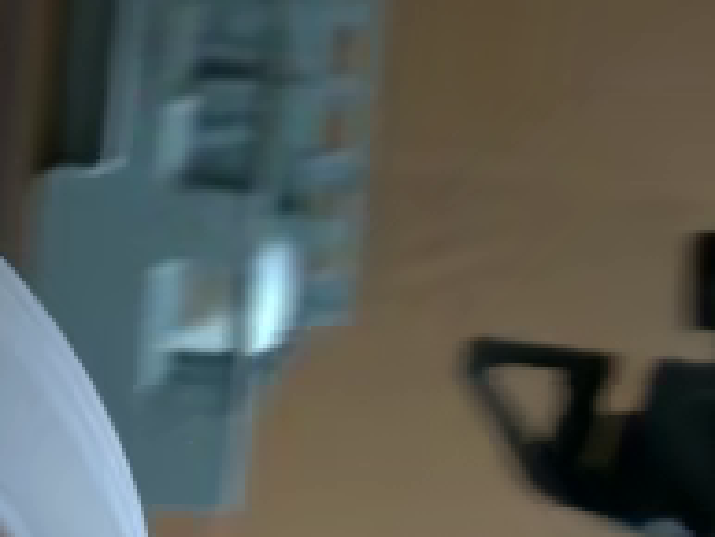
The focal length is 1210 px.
**Of the two, pixel (94,146) and pixel (387,364), which one is farther back? Tell me briefly.**
Depth comparison of pixel (94,146) and pixel (387,364): the farther is pixel (387,364).

**Work out how far pixel (257,257) is from pixel (353,220). Tell me briefly.**
In the real scene, pixel (257,257) and pixel (353,220) are separated by 53.1 cm, point to point.

**Tell me the distance from the viewpoint to pixel (257,257). Tell me briefly.**
The camera sees pixel (257,257) at a depth of 52.0 cm.

**Measured from the camera, is pixel (157,364) farther than pixel (579,190)?**
no

**Give the depth of pixel (650,216) relative to the camera. Tell me briefly.**
Pixel (650,216) is at a depth of 105.7 cm.

**Is pixel (353,220) nearer than 57 cm to the camera or not?**
no

**Any idea how far pixel (94,146) is from pixel (387,364)? Tell me briefly.**
Between pixel (94,146) and pixel (387,364), the distance is 60.5 cm.

